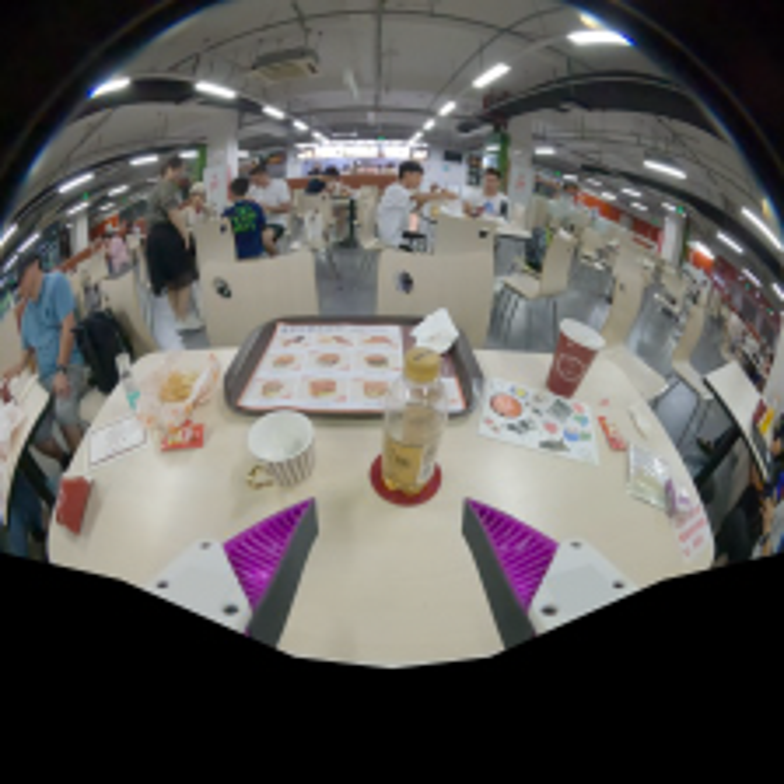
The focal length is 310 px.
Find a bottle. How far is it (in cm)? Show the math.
Position in the image: (414, 421)
Opposite edges: (385, 419), (441, 423)
Size in pixels = sqrt((441 - 385)**2 + (423 - 419)**2) = 56 px
Actual size ~ 4.9 cm
Distance = focal length * actual size / size in pixels = 310 * 4.9 / 56 = 27.1 cm
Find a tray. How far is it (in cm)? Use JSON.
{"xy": [460, 362], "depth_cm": 53.4}
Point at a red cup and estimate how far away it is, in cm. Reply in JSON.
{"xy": [579, 348], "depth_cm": 43.7}
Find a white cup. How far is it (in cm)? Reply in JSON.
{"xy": [285, 442], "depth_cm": 37.3}
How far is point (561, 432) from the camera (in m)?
0.44
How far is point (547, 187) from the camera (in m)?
5.40
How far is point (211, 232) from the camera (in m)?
1.63
